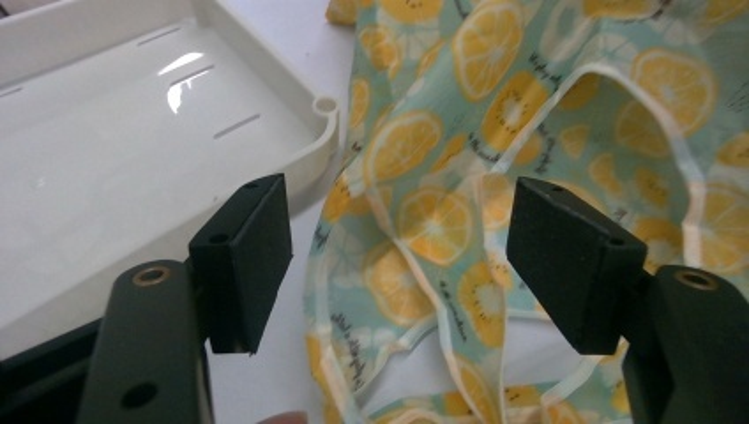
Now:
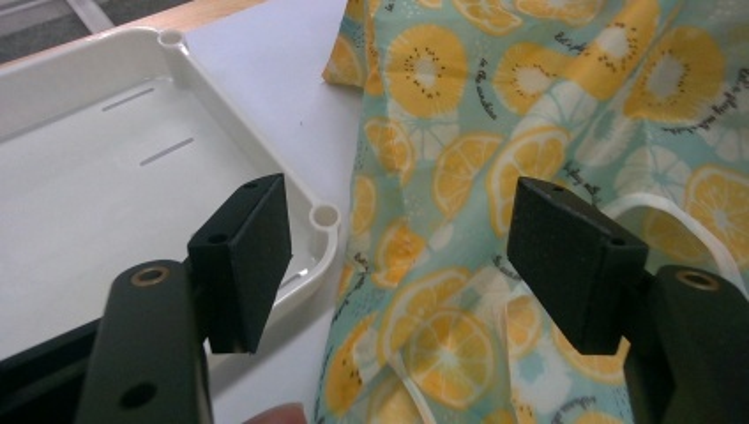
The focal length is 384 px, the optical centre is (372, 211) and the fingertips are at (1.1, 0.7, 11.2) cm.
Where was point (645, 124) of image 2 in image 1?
[602, 21]
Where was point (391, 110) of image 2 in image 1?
[379, 17]
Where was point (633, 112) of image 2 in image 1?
[592, 12]
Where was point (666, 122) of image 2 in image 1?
[621, 18]
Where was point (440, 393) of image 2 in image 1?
[427, 253]
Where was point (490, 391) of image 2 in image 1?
[469, 249]
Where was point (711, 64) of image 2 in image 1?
out of view
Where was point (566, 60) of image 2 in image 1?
out of view
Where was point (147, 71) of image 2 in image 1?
[174, 13]
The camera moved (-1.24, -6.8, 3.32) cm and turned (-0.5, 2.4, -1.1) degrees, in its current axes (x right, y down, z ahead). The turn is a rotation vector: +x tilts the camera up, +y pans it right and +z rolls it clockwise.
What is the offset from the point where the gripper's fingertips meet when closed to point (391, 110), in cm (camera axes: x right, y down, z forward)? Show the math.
Same point in image 1: (379, 17)
Lens distortion: small
Corrected for the turn = (379, 17) rotated by (0.5, -2.4, 1.1) degrees = (367, 13)
Disparity in y = 13 - 110 = -97 px
Pixels from centre = 13 - 211 = -198 px
Depth = (focal length * move down - pixels from centre * move ahead) / disparity = (384 * (-6.8) - (-198) * 3.32) / (-97) = (-2611.2 - (-657.36)) / (-97) = -1953.84 / (-97) = 20.1 cm
Right of the camera = (x - centre x) * depth / focal length = (391 - 372) * 20.1 / 384 = 1.0 cm
Down from the camera = (y - centre y) * depth / focal length = (110 - 211) * 20.1 / 384 = -5.3 cm
Offset = (right, down, depth) - fingertips = (1.0, -5.3, 20.1) - (1.1, 0.7, 11.2) = (-0.1, -6.0, 8.9) cm
If I closed now, would that point be between the fingertips? no
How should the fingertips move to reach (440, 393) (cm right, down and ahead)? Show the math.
Same point in image 1: (427, 253)
Lens distortion: small
Corrected for the turn = (427, 253) rotated by (0.5, -2.4, 1.1) degrees = (410, 250)
Disparity in y = 250 - 393 = -143 px
Pixels from centre = 250 - 211 = 39 px
Depth = (focal length * move down - pixels from centre * move ahead) / disparity = (384 * (-6.8) - 39 * 3.32) / (-143) = (-2611.2 - 129.48) / (-143) = -2740.68 / (-143) = 19.2 cm
Right of the camera = (x - centre x) * depth / focal length = (440 - 372) * 19.2 / 384 = 3.4 cm
Down from the camera = (y - centre y) * depth / focal length = (393 - 211) * 19.2 / 384 = 9.1 cm
Offset = (right, down, depth) - fingertips = (3.4, 9.1, 19.2) - (1.1, 0.7, 11.2) = (2.3, 8.4, 8.0) cm
If I closed now, would that point be between the fingertips? no
